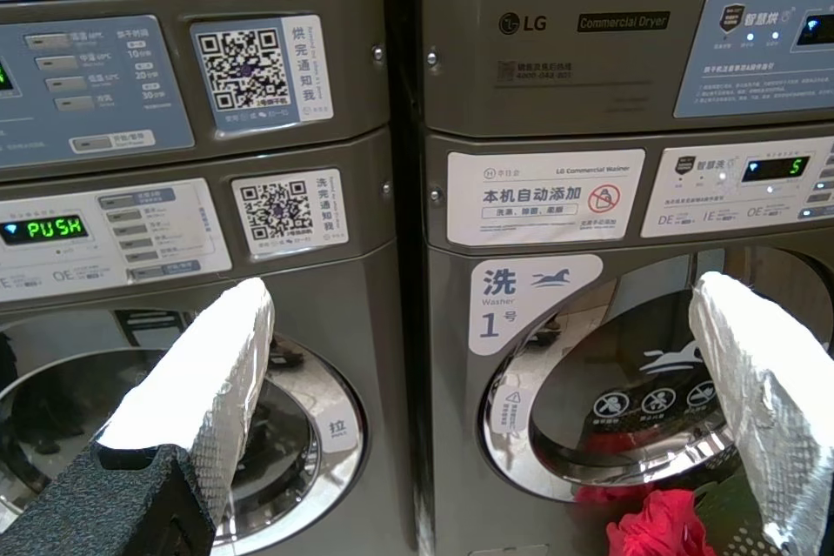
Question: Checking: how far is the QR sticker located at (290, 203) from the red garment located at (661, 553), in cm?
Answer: 81.5

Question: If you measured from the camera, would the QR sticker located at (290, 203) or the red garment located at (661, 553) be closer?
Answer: QR sticker

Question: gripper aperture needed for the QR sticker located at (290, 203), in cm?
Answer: 9.9

